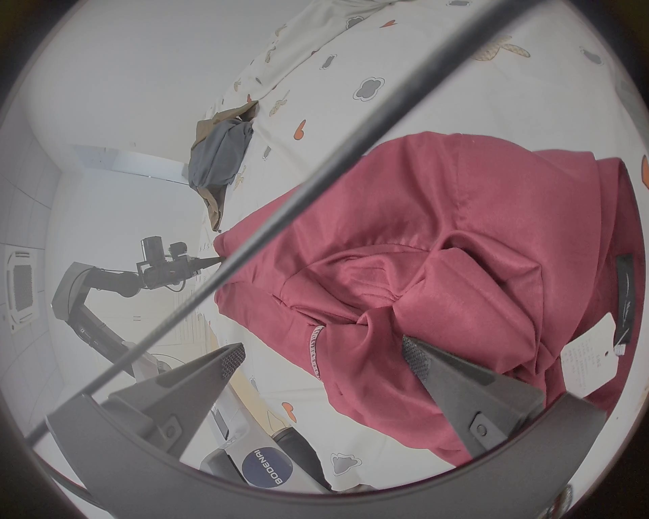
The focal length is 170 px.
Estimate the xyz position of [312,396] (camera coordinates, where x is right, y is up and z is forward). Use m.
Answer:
(-0.015, -0.176, 0.192)

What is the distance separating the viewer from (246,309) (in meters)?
0.296

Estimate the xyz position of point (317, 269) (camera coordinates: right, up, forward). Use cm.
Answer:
(-0.6, -0.8, 15.8)

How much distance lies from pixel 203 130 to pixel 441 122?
28.05 inches

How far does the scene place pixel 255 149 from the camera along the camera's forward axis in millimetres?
412

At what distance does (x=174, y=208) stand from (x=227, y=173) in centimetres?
306.5

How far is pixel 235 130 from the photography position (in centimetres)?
44.2

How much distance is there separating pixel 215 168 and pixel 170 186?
325.6 centimetres

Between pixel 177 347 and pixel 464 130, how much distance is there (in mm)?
3070

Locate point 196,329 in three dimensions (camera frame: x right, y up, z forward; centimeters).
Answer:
(-180.3, -97.6, 204.4)

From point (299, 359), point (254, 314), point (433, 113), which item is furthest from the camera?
point (254, 314)

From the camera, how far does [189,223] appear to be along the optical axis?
8.533ft

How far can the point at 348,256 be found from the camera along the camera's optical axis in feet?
0.455

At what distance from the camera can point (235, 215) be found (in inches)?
17.48

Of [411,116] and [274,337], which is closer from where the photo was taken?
[411,116]

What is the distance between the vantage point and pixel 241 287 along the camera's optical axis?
0.321 metres

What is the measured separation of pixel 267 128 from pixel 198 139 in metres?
0.323

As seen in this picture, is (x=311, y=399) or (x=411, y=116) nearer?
(x=411, y=116)

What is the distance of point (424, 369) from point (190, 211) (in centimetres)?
366.5

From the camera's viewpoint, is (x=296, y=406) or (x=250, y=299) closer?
(x=296, y=406)

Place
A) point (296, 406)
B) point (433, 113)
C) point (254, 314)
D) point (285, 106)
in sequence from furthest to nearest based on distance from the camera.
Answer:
point (285, 106)
point (254, 314)
point (296, 406)
point (433, 113)

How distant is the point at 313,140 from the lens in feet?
0.771

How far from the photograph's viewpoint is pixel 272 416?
25.4 cm
